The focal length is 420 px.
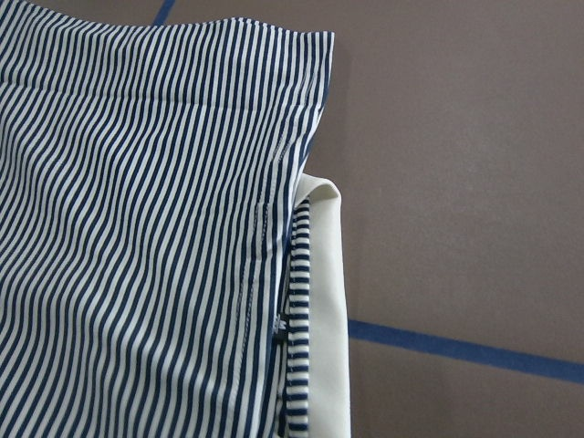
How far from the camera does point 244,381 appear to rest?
0.683 ft

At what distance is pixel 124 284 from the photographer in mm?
243

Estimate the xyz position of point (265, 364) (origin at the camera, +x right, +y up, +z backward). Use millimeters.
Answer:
(-14, -74, -212)

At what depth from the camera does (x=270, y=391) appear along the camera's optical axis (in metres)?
0.209

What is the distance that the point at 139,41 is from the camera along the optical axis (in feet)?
1.076

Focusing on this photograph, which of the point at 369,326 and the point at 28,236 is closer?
the point at 369,326

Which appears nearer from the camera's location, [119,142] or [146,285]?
[146,285]

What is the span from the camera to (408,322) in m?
0.229

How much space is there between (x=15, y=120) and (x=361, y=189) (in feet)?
0.839

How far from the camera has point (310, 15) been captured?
0.350 m

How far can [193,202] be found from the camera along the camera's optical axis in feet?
0.867

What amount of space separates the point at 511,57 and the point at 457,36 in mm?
44

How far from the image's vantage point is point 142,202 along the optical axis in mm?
266

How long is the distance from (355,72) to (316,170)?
0.092 metres

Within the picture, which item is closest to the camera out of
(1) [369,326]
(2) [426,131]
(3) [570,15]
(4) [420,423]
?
(4) [420,423]

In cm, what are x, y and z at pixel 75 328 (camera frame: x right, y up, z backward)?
(-12.0, -6.1, -23.2)

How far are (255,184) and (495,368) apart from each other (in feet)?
0.545

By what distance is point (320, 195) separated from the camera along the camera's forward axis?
0.254 meters

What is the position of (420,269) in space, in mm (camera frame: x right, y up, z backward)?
(73, -30, -242)

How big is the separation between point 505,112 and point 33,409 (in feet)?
1.102

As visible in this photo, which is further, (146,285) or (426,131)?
(426,131)

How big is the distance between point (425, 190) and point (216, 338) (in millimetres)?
154

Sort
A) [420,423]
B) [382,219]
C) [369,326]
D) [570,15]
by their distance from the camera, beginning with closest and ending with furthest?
[420,423], [369,326], [382,219], [570,15]
